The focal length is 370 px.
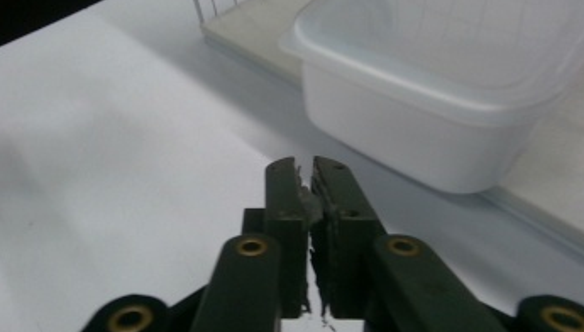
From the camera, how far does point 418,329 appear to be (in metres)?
0.06

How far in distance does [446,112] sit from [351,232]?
0.09 metres

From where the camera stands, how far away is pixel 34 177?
247 millimetres

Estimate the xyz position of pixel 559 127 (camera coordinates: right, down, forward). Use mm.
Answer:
(150, -21, 213)

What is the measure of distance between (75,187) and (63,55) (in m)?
0.18

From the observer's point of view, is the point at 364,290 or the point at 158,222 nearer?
the point at 364,290

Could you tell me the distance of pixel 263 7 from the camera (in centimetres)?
33.7

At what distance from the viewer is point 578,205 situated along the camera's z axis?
181mm

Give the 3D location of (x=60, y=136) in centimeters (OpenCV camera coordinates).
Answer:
(-17.8, -2.3, 27.2)

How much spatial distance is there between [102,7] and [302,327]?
407 mm

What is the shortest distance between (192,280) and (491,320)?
16.2 cm

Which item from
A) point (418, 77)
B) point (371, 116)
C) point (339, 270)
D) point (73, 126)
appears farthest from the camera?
point (73, 126)

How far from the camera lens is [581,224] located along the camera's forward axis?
6.88 inches

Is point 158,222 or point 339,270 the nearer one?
point 339,270

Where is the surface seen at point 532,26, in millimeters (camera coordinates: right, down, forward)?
(114, -66, 180)

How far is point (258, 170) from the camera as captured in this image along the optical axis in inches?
9.19

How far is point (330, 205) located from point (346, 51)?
10.6cm

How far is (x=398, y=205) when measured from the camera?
20.8cm

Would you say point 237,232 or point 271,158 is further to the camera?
point 271,158

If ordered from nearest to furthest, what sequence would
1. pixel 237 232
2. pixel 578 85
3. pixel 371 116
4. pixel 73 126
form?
pixel 371 116, pixel 237 232, pixel 578 85, pixel 73 126

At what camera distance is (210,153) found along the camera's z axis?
0.25 metres

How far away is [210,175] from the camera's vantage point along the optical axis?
0.23 meters

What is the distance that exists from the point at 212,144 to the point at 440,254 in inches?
6.14
